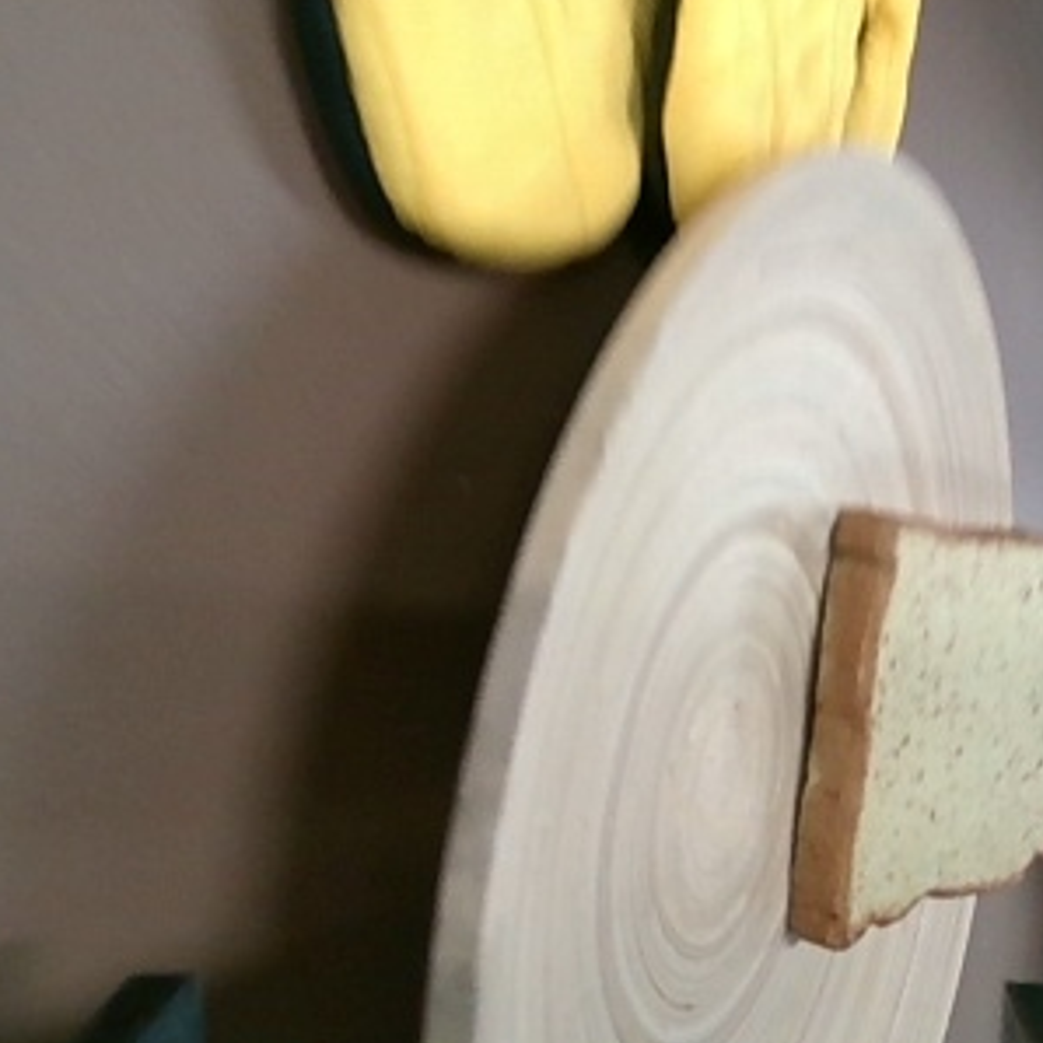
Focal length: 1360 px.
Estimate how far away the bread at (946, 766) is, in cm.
36.7
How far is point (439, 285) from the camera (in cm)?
21.8
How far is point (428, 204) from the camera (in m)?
0.193
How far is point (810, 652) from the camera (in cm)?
31.4
